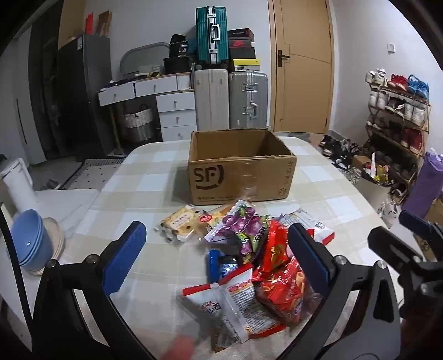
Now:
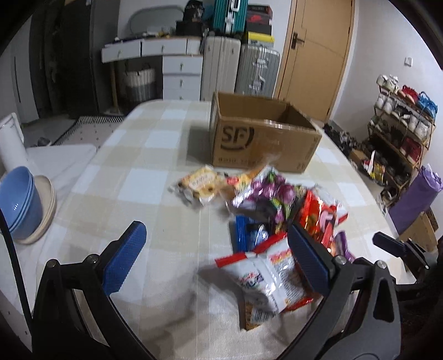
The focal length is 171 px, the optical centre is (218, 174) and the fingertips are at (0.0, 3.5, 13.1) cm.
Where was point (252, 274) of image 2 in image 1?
[210, 302]
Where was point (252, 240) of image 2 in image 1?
[221, 272]
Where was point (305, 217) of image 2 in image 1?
[270, 248]
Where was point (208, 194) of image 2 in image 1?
[186, 232]
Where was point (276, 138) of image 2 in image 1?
[247, 171]
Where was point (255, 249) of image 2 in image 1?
[220, 281]
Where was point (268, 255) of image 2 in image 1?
[227, 286]
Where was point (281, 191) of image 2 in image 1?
[250, 224]
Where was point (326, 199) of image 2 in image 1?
[305, 223]
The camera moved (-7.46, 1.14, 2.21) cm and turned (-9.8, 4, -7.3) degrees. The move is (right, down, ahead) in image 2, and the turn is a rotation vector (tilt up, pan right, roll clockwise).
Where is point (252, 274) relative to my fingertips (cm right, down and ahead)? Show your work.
In image 1: (210, 302)
Lens distortion: too large to triangulate
Depth by eye ≈ 16.4 cm
Right of the camera ≈ 3.7 cm
Down from the camera ≈ 11.2 cm
Offset = (right, down, depth) - fingertips = (3.7, 11.2, 16.4) - (0.0, 3.5, 13.1) = (3.7, 7.7, 3.3) cm
Between the fingers? no
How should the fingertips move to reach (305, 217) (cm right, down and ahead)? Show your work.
In image 1: (270, 248)
Lens distortion: too large to triangulate
Depth by eye ≈ 21.4 cm
Right of the camera ≈ 12.3 cm
Down from the camera ≈ 6.2 cm
Offset = (right, down, depth) - fingertips = (12.3, 6.2, 21.4) - (0.0, 3.5, 13.1) = (12.3, 2.7, 8.3) cm
Between the fingers? no
